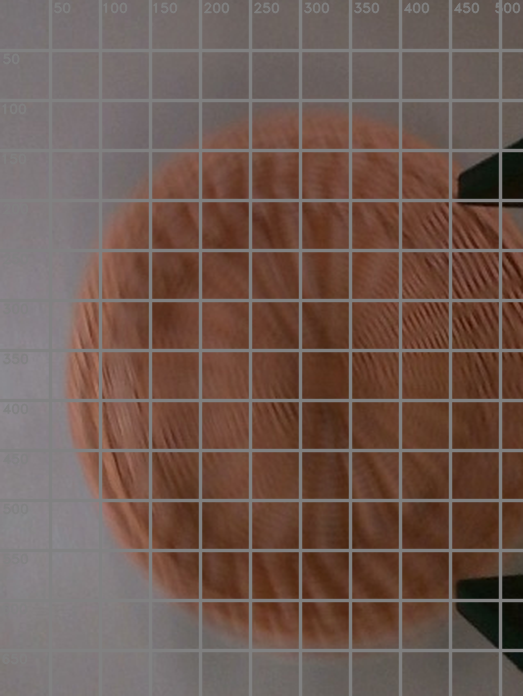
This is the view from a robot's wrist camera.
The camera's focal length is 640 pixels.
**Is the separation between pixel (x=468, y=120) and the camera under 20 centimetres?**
no

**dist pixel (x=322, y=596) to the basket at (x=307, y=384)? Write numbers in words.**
twelve centimetres

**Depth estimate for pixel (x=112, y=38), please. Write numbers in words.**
thirty-nine centimetres

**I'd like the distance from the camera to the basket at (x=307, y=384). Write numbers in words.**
thirty-nine centimetres

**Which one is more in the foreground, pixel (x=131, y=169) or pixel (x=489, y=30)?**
pixel (x=131, y=169)

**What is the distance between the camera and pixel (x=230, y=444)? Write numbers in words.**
thirty-seven centimetres

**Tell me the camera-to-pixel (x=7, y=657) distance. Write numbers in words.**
thirty-four centimetres

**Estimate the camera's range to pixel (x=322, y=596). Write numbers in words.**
thirty-six centimetres

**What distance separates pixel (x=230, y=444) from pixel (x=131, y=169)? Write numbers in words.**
eighteen centimetres

